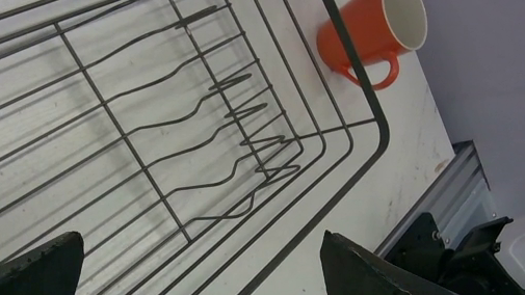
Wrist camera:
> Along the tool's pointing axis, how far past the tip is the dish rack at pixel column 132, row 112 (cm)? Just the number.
21.6
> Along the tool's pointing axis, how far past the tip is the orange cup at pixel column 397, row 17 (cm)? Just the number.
38.0
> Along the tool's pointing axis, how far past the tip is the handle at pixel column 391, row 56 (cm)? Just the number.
32.5
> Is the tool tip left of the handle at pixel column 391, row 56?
Yes.
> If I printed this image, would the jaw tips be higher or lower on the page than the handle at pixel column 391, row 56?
Lower.
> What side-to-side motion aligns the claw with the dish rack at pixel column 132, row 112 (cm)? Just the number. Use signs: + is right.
-6.9
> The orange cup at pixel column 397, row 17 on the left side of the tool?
No.
